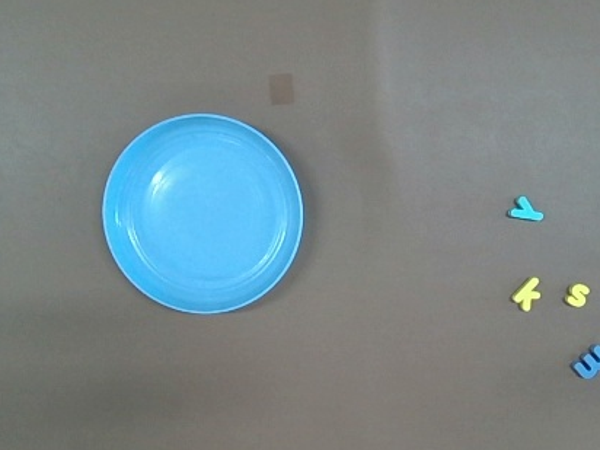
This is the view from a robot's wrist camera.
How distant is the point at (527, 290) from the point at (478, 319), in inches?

Measured in 3D, the distance from the point at (478, 319) to the point at (527, 290) is 2.4 inches.

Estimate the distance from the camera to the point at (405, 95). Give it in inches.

The camera is separated from the point at (405, 95) by 23.0 inches.

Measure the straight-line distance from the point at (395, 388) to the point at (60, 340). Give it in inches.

The distance separating the point at (395, 388) and the point at (60, 340) is roughly 14.2 inches.

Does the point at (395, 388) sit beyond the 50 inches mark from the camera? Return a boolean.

false

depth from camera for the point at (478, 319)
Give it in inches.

From where the picture was taken, the point at (478, 319) is about 23.3 inches away.

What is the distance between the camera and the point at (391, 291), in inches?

In this image, the depth of the point at (391, 291) is roughly 23.3 inches.

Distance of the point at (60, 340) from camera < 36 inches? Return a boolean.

true

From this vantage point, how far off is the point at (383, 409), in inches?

The point at (383, 409) is at a depth of 23.6 inches.

